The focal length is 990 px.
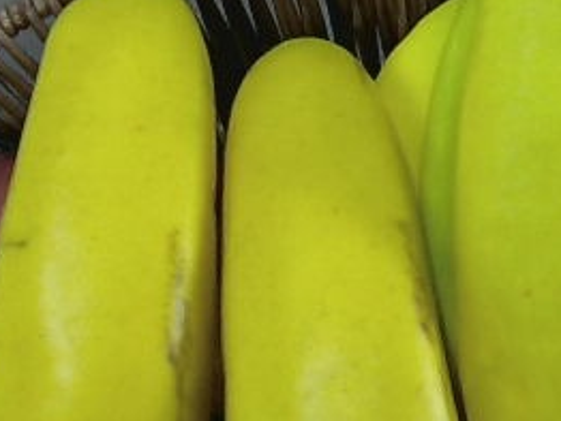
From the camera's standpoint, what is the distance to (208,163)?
187 millimetres

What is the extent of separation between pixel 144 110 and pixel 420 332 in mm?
67

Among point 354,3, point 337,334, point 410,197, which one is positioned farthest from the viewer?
point 354,3

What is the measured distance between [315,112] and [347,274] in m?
0.04

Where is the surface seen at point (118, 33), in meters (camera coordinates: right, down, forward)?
(-0.031, -0.035, 0.198)

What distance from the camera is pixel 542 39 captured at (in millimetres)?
163

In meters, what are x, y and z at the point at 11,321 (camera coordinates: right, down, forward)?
(-0.043, 0.018, 0.164)

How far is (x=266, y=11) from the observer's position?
25.3 cm

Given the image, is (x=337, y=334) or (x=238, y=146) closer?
(x=337, y=334)

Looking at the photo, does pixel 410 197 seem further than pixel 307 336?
Yes

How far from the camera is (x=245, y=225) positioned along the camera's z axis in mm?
171

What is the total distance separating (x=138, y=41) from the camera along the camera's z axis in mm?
196

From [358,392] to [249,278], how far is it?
0.03 m

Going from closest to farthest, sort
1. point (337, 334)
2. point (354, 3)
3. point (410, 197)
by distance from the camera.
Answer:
1. point (337, 334)
2. point (410, 197)
3. point (354, 3)

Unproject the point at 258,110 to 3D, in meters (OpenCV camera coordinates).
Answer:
(-0.004, -0.019, 0.190)

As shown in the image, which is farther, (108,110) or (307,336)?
(108,110)

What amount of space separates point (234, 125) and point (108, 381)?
0.06 m

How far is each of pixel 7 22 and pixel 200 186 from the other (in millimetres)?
97

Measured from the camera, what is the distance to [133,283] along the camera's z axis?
0.544ft

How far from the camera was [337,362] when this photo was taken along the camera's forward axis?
0.497ft

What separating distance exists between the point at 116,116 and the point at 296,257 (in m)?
0.05

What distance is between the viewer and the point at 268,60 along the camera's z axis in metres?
0.20

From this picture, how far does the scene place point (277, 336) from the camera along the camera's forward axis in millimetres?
156
